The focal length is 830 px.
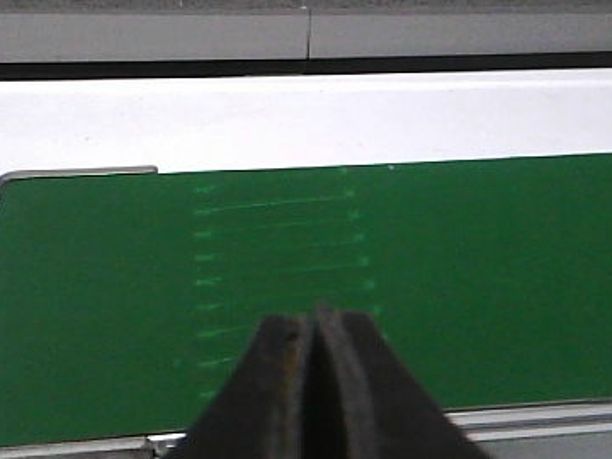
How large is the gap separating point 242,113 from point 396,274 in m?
0.233

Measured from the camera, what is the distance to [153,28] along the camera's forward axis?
1.888 ft

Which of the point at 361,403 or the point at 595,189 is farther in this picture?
the point at 595,189

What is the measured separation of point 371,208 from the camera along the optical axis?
412 millimetres

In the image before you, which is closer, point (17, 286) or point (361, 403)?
point (361, 403)

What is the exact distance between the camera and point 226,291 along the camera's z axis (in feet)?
1.222

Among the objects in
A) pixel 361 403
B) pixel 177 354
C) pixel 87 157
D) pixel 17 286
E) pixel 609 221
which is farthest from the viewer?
pixel 87 157

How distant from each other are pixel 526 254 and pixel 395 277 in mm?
65

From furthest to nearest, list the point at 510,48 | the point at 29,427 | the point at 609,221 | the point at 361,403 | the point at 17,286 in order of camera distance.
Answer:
the point at 510,48 > the point at 609,221 > the point at 17,286 > the point at 29,427 > the point at 361,403

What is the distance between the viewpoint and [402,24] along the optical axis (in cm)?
59.3

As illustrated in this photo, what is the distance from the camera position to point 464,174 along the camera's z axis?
433 mm

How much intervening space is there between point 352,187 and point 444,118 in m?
0.183

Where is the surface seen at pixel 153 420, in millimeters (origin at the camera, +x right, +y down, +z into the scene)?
(-58, 73, 325)

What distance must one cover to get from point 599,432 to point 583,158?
0.509ft

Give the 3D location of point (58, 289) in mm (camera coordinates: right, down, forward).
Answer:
(-108, 26, 369)

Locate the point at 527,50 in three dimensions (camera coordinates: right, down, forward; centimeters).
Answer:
(16.7, -13.5, 62.2)

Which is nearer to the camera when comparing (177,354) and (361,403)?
(361,403)

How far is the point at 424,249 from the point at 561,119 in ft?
0.794

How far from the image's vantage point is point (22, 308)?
361 millimetres

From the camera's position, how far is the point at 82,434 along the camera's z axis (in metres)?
0.320

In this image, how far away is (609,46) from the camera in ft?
2.059

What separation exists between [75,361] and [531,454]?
213 millimetres

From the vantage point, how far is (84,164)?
530 millimetres
